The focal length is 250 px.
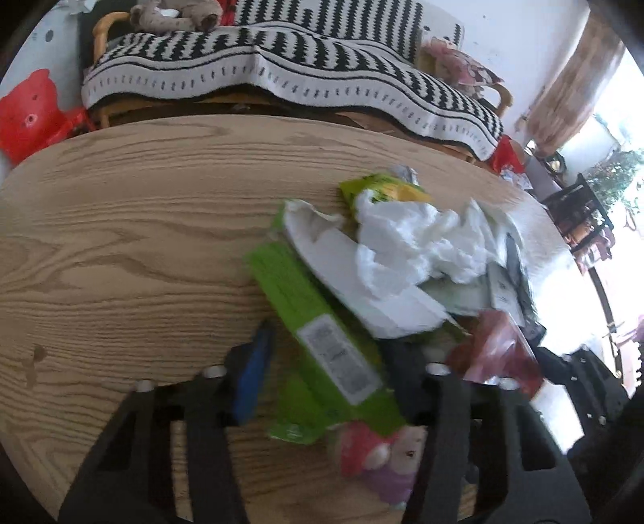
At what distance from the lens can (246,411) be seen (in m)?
0.07

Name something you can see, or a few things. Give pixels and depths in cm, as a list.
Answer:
- long green carton (322,343): 10.1 cm
- wooden tabletop (121,250): 13.2 cm
- striped sofa (282,77): 55.3 cm

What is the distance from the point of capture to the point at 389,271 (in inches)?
4.17

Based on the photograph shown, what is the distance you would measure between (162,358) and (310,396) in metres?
0.09

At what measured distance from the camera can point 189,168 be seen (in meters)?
0.19

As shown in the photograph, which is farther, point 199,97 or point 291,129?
point 199,97

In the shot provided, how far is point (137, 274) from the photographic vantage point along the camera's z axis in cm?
12.9

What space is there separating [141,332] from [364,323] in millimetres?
126

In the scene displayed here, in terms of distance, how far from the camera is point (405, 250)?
0.11 m

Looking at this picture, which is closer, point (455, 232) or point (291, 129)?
point (455, 232)

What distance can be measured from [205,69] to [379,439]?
0.81m

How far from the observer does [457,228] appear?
0.13 meters

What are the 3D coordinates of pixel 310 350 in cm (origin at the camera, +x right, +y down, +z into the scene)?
(-0.5, 3.8, 10.2)

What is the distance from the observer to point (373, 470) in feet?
0.27

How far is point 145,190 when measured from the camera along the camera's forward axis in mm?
162

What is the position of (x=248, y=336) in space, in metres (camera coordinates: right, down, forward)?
(-0.042, 0.042, 0.132)

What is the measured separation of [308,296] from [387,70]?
82.3 cm

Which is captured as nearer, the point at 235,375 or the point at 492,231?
the point at 235,375
